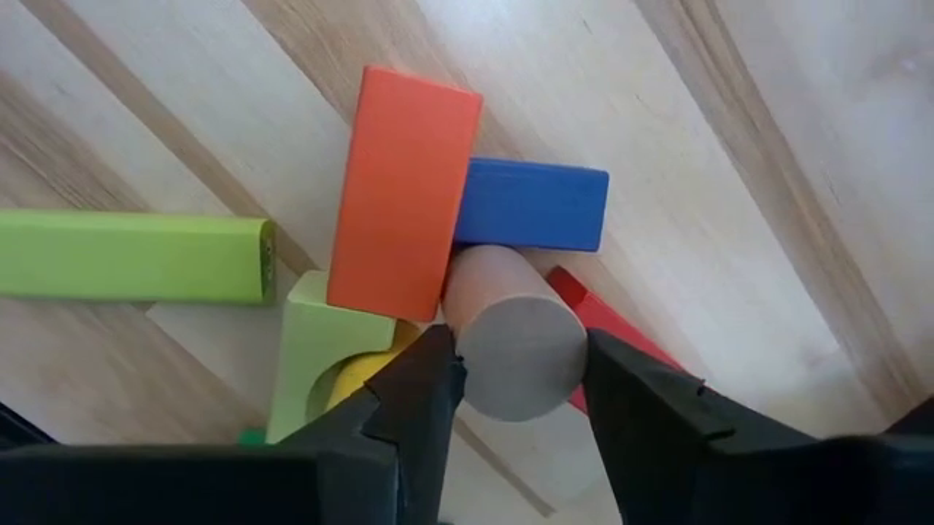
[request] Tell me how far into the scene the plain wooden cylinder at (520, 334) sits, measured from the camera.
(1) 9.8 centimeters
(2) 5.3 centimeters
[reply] 1
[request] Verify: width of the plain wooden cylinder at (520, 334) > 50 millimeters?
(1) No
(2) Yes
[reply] 1
